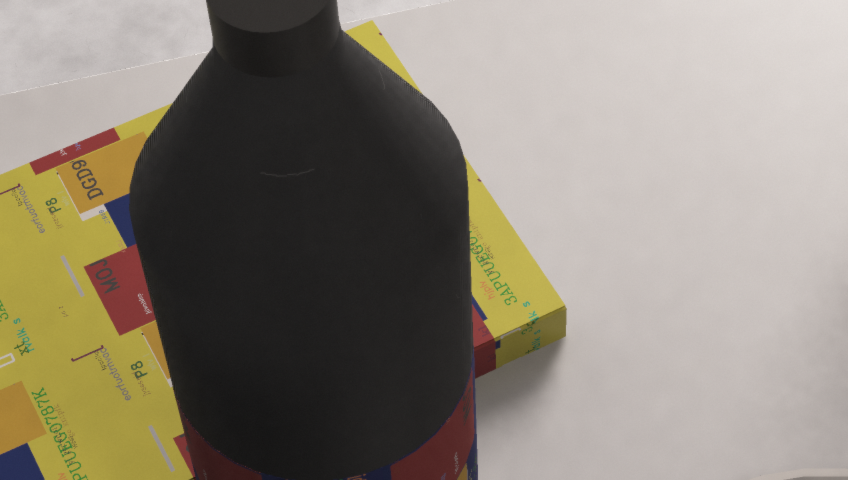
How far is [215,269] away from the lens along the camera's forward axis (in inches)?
20.70

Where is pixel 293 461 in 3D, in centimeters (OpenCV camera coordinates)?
(-3.6, 6.0, 58.4)

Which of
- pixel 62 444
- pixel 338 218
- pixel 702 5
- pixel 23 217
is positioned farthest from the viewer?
pixel 702 5

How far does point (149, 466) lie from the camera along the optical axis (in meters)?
0.751

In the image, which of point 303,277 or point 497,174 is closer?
point 303,277

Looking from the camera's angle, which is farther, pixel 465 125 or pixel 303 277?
pixel 465 125

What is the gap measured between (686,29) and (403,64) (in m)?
0.118

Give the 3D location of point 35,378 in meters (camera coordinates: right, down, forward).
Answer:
(-0.141, 0.050, 0.773)

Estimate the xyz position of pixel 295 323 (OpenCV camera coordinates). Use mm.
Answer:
(-32, 21, 528)

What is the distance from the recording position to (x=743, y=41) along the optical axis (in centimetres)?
87.8

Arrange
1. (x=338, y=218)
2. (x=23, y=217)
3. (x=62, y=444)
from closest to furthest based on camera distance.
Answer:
(x=338, y=218) < (x=62, y=444) < (x=23, y=217)

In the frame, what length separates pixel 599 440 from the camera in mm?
773

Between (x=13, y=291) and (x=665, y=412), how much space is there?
245 mm

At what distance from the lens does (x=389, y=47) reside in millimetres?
857

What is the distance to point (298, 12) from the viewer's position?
484 mm

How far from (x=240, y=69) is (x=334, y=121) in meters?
0.027

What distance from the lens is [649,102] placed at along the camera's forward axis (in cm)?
86.2

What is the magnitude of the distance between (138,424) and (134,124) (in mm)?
137

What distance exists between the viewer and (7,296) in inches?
31.28

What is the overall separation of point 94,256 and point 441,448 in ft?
0.783

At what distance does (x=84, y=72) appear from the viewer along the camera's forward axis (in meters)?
1.801

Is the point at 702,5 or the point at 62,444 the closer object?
the point at 62,444

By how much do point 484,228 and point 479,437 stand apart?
81mm
